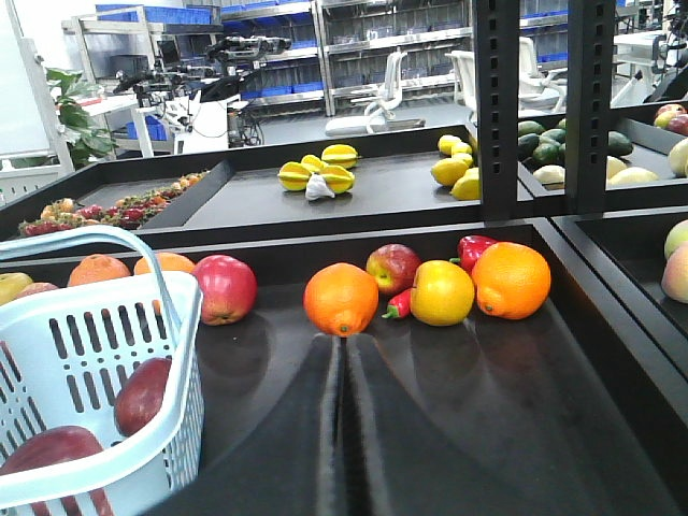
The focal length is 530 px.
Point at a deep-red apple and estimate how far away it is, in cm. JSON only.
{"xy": [226, 278], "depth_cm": 71.6}
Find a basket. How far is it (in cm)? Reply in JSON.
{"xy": [75, 339], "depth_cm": 55.1}
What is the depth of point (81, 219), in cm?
125.3
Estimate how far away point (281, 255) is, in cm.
83.4
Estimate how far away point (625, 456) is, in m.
0.448
